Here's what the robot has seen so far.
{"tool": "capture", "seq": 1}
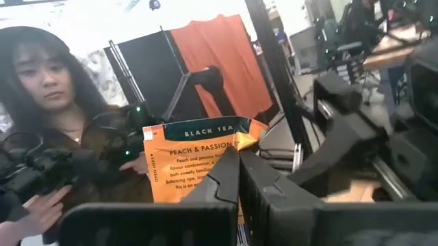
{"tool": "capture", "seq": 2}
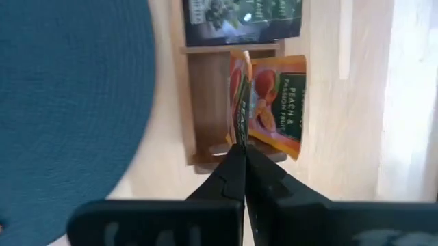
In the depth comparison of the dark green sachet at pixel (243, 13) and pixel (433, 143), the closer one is the dark green sachet at pixel (243, 13).
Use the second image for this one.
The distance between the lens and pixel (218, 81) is 196 mm.
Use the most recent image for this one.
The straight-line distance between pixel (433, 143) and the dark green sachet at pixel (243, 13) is 304 mm.
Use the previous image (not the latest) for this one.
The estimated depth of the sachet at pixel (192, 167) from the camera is 115 mm.
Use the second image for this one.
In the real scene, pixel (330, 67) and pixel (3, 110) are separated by 289 mm, point to point.
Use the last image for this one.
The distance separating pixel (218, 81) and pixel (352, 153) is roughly 183 mm.
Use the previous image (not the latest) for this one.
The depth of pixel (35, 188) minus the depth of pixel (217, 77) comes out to -286 mm.
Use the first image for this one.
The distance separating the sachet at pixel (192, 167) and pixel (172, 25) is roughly 3023 mm.
